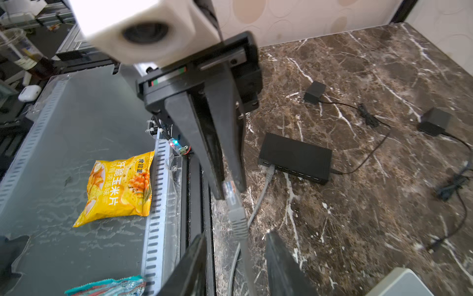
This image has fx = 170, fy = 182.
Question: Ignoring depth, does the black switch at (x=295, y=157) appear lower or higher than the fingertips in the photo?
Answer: higher

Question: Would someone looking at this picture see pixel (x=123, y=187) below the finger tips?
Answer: no

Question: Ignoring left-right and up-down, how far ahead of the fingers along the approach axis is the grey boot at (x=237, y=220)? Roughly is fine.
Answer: about 1 inch

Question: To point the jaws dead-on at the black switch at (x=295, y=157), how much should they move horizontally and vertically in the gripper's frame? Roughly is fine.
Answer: right: 5 inches, down: 3 inches

